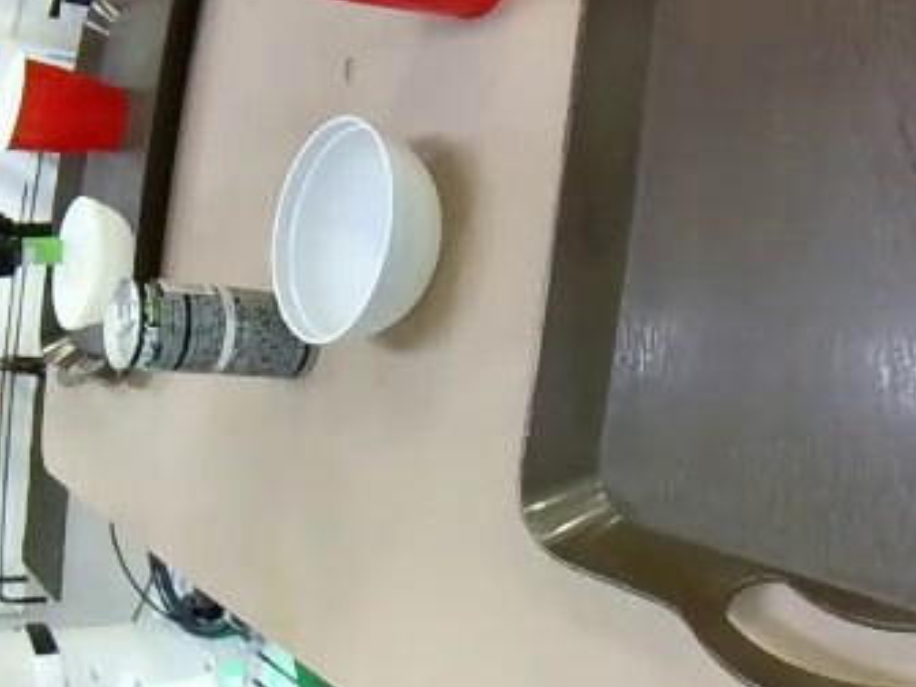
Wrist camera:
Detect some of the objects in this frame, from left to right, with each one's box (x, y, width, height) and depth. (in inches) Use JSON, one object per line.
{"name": "white bowl", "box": [52, 196, 84, 134], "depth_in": 30.2}
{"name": "black patterned can", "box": [104, 278, 212, 101], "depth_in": 20.3}
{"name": "white bowl", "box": [273, 117, 169, 229], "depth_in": 20.9}

